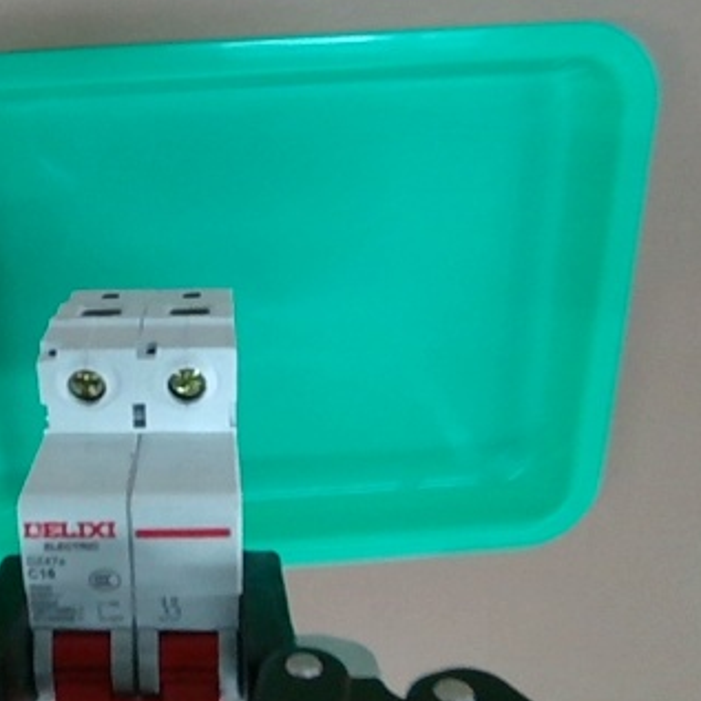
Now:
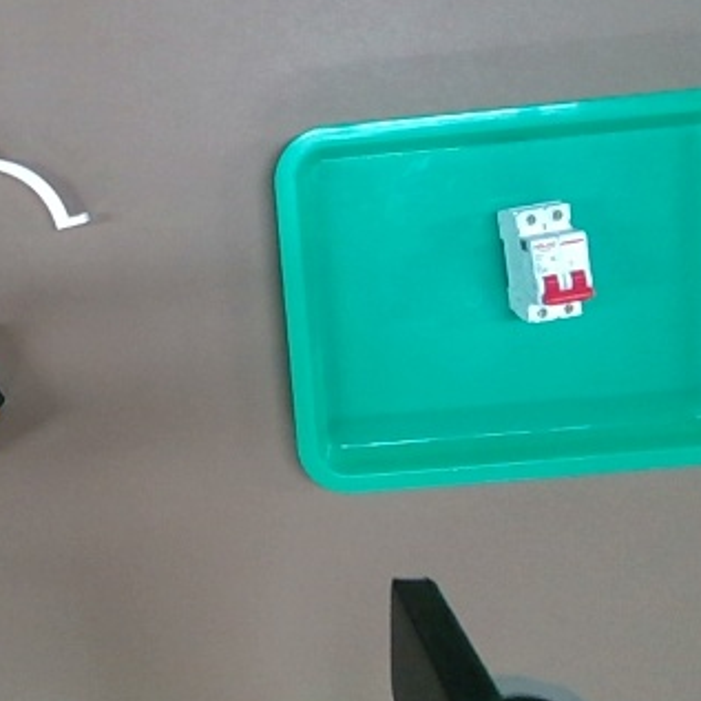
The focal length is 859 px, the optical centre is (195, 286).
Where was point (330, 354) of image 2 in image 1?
out of view
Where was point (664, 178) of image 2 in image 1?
[494, 151]
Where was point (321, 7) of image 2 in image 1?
out of view
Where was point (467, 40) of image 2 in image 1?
out of view
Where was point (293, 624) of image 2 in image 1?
out of view
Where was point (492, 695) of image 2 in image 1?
on the gripper
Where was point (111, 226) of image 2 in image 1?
out of view
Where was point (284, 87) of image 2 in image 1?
out of view
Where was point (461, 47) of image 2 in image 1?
out of view
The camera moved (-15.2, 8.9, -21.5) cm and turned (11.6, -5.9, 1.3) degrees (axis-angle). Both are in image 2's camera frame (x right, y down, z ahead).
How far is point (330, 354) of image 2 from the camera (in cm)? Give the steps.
Same point in image 1: out of view, so can't triangulate
Depth by eye ≈ 62.9 cm
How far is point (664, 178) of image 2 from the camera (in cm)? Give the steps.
Same point in image 1: (494, 151)
Lens distortion: small
Without the rotation = (494, 151) rotated by (-11.6, 5.9, -1.3) degrees = (592, 316)
Disparity in y = 316 − 178 = 138 px
Pixels from centre = 316 − 286 = 30 px
Depth = (focal length × move down − pixels from centre × move ahead) / disparity = (859 × 8.9 − 30 × (-21.5)) / 138 = (7645.1 − (-645)) / 138 = 8290.1 / 138 = 60.1 cm
